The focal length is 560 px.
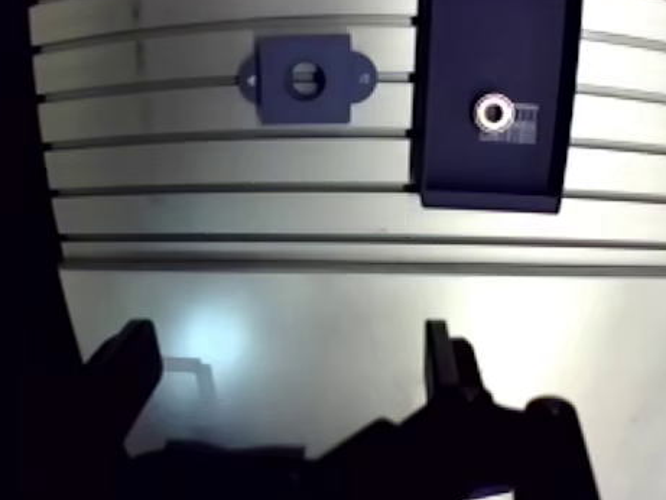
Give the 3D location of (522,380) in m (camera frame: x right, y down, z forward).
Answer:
(0.201, 0.140, 0.556)

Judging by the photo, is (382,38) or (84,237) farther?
(84,237)

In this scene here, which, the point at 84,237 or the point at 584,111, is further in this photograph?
the point at 84,237

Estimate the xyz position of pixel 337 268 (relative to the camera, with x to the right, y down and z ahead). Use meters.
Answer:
(0.004, 0.017, 0.528)

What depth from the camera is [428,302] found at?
1.747 ft

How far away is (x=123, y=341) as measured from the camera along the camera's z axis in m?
0.152

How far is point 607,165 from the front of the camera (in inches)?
18.40

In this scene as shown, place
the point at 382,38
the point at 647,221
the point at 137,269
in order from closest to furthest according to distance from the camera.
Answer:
the point at 382,38, the point at 647,221, the point at 137,269

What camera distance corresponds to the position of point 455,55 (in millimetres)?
439

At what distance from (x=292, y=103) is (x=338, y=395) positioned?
12.20 inches

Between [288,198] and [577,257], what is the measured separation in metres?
0.286

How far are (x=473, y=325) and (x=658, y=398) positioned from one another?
259mm

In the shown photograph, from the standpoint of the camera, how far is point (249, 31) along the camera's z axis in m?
0.451

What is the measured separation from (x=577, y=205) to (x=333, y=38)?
0.271 meters

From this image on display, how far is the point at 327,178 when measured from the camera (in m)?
0.499

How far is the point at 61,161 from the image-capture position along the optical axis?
51.3 centimetres

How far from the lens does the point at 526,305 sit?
1.712 ft

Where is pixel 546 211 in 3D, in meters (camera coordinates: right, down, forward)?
(0.187, -0.035, 0.461)

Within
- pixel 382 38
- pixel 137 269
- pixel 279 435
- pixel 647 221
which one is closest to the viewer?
pixel 382 38

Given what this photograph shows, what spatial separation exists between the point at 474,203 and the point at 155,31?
328 mm

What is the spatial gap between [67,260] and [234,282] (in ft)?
0.648

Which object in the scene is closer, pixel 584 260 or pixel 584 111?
pixel 584 111

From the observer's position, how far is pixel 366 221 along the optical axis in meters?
0.512
